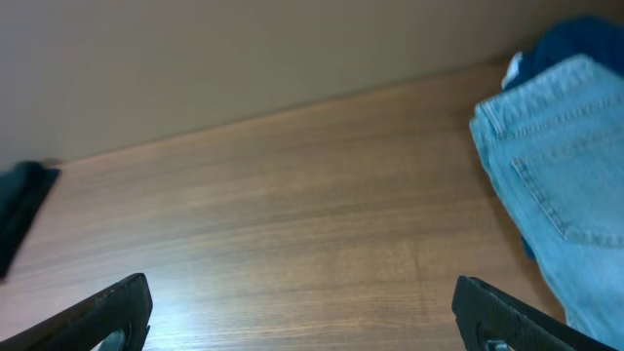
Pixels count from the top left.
Q: How far do the arm's fingertips sit from the cloth at pixel [547, 128]? [millimetres] Answer in a sentence.
A: The cloth at pixel [547, 128] is 420 mm away.
